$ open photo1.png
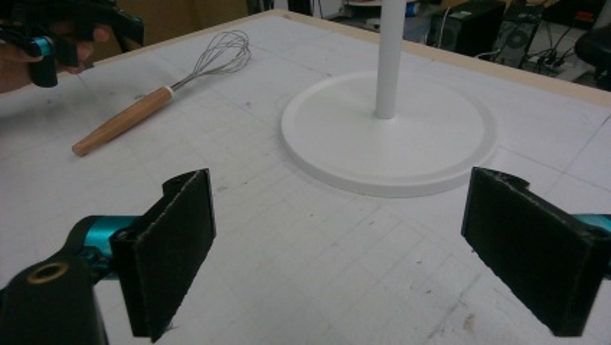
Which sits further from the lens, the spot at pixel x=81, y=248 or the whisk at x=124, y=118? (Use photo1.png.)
the whisk at x=124, y=118
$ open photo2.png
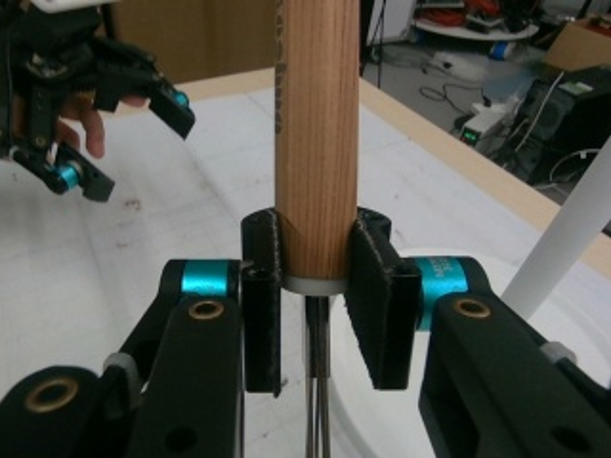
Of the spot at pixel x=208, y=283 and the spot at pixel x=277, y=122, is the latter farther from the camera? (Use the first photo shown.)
yes
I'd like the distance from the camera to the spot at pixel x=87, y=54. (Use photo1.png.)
35.3 cm
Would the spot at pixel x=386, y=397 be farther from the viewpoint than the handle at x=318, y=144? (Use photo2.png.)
yes
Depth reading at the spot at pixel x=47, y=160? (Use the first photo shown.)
31.8 cm
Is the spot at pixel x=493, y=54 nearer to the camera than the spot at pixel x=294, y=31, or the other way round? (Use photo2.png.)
the spot at pixel x=294, y=31
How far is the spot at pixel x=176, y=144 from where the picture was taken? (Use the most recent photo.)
47.1 cm
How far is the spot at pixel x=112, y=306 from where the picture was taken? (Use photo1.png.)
19.2 cm
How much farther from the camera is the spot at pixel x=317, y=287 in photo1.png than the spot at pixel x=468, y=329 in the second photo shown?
12.7 cm
